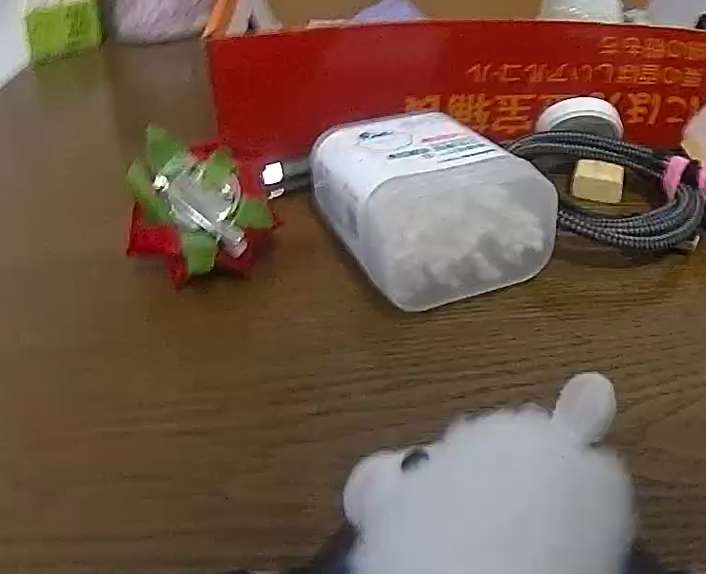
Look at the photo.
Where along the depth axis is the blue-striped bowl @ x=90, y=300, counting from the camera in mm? The camera can't see the blue-striped bowl from here.
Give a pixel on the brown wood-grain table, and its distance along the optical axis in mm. x=23, y=415, 216 mm
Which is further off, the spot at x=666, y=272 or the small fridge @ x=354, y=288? The camera can't see the small fridge from here.
